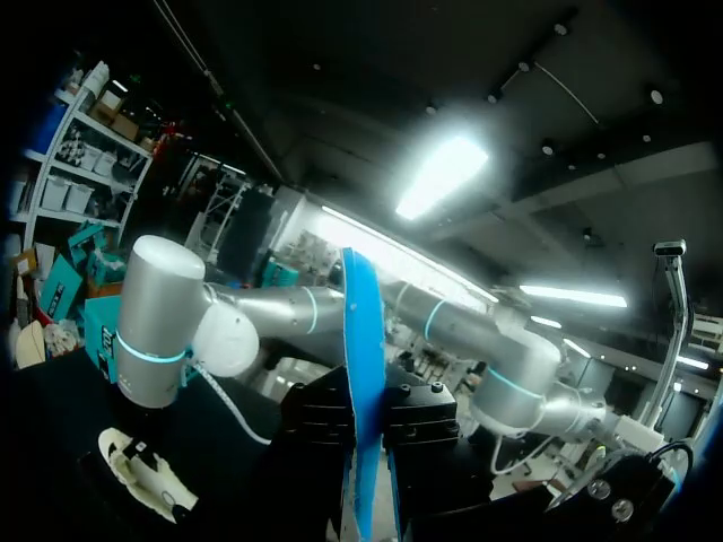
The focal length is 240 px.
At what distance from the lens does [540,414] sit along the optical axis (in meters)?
0.286

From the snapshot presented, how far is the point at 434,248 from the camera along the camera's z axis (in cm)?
499.1

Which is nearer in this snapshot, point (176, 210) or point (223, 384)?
point (223, 384)

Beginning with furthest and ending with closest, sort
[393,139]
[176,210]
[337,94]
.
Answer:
[176,210] → [393,139] → [337,94]

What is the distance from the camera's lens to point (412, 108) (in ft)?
6.847

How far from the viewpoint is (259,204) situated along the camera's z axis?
174.7 centimetres

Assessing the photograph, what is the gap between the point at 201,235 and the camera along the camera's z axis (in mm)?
3755

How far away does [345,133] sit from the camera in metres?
3.066

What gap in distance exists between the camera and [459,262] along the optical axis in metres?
5.008

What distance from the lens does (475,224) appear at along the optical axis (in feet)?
11.596

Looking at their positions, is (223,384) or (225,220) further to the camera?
(225,220)

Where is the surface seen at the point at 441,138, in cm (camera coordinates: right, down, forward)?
(83.9, -162.6, 233.3)

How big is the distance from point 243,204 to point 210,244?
284.9 centimetres

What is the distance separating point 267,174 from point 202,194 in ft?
5.473

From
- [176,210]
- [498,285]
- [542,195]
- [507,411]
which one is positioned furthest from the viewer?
[498,285]

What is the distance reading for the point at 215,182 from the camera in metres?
3.869

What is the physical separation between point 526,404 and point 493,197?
3.167 m

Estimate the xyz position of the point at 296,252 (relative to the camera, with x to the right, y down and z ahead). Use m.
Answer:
(-1.599, -0.584, 5.119)

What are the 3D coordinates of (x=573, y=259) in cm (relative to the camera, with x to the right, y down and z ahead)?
(325.0, -31.1, 274.9)

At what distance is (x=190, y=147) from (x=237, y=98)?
157.5 centimetres

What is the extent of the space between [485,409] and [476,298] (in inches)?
207.52

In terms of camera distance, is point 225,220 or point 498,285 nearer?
point 225,220

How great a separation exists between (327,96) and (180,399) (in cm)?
328.1
